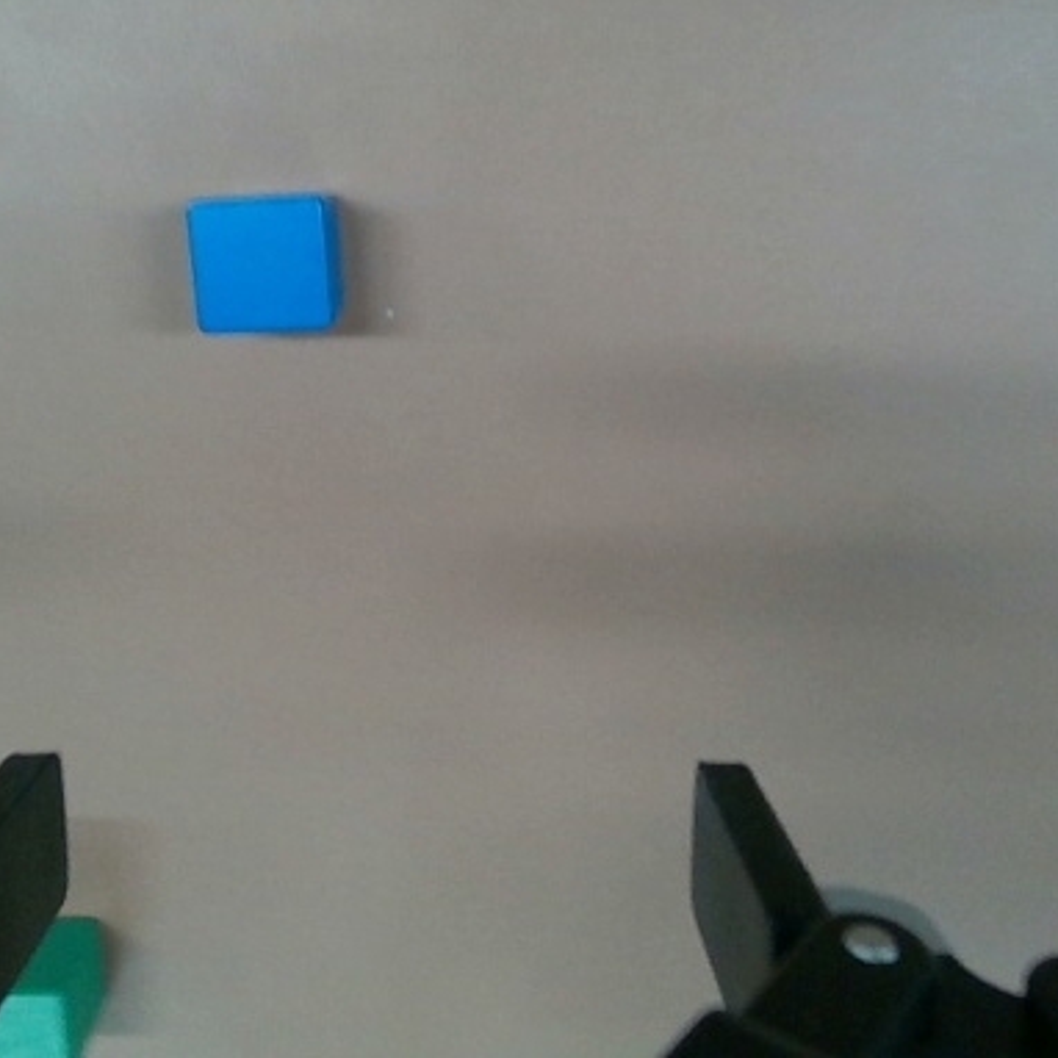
Planning a pinch grasp: is the blue cube @ column 267, row 261 narrower than the 79 mm finger gap? Yes or no?
Yes

Camera-to-blue cube @ column 267, row 261 range? Use mm. Digits only.
400

